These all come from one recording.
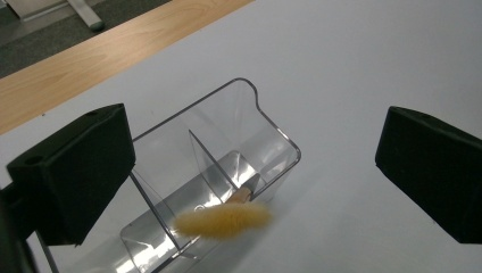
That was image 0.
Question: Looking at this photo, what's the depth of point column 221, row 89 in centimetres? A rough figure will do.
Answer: Approximately 15 centimeters

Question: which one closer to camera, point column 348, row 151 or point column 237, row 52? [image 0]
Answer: Point column 348, row 151

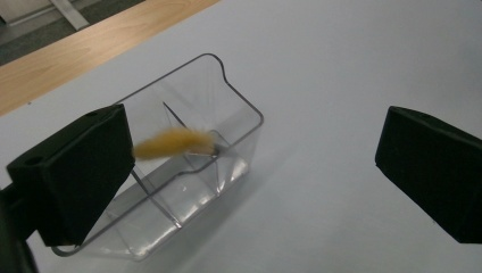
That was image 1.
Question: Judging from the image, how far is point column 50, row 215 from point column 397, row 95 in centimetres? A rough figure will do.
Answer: Approximately 33 centimeters

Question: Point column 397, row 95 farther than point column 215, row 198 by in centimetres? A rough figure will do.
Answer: Approximately 7 centimeters

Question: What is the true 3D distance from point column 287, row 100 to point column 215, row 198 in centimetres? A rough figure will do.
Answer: Approximately 14 centimeters

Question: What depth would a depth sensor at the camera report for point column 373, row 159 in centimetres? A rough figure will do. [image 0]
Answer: Approximately 24 centimeters

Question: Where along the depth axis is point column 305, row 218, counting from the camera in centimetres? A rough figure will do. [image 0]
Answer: Approximately 21 centimeters

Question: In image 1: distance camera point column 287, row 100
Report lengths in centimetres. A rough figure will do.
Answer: Approximately 28 centimeters

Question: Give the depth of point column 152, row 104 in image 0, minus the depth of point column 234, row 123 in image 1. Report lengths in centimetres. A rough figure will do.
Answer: 6 centimeters

